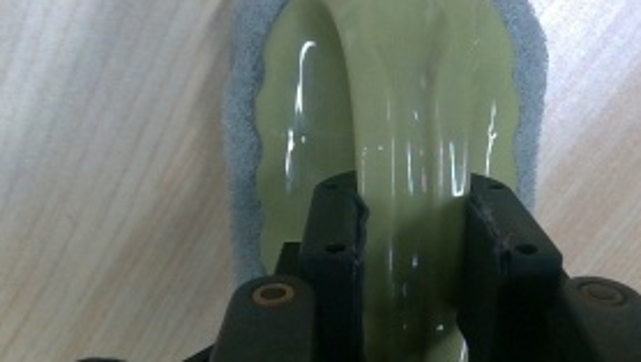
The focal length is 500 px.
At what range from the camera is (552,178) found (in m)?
0.146

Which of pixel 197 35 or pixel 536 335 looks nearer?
pixel 536 335

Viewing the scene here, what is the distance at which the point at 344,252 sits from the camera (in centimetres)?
7.7

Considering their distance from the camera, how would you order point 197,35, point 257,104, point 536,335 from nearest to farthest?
point 536,335, point 257,104, point 197,35

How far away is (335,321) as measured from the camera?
0.078 m

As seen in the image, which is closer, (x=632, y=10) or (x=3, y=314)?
(x=632, y=10)

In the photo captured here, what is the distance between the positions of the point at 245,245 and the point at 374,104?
0.235 feet

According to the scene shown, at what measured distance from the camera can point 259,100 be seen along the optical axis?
0.386 ft

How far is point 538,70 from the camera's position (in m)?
0.138

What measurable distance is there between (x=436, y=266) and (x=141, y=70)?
97 millimetres

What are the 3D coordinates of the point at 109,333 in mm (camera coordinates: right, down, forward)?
(-65, 47, 159)

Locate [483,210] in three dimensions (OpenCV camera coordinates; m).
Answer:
(0.029, 0.005, 0.088)

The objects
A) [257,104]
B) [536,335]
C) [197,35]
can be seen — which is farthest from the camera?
[197,35]

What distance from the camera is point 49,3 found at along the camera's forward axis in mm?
138

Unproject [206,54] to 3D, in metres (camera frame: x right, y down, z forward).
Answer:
(-0.031, -0.034, 0.140)

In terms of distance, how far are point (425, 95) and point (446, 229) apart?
0.026 meters

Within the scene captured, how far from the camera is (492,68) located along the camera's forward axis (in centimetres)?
11.3

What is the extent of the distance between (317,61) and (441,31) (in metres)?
0.027

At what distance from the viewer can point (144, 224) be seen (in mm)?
151

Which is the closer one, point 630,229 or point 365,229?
point 365,229

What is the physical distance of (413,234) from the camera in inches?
3.68

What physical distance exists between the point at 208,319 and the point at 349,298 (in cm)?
9.3
